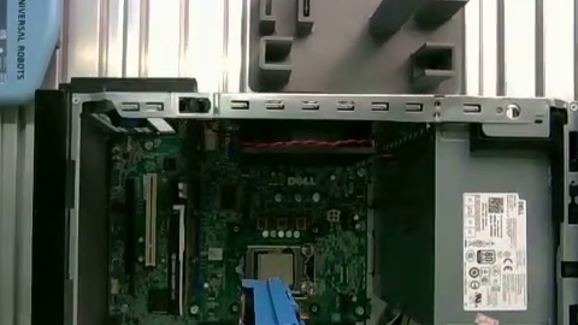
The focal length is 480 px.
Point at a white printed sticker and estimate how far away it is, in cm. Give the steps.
Position in the image: (494, 216)
Opposite edges: (494, 194), (495, 309)
Apparent span = √((495 - 494)² + (309 - 194)²) = 115 px
True span ≈ 7.6 cm
Depth = focal length · true span / apparent span = 480 · 7.6 / 115 = 31.7 cm
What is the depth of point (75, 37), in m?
0.466
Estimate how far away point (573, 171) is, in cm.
30.4
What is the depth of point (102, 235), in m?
0.414
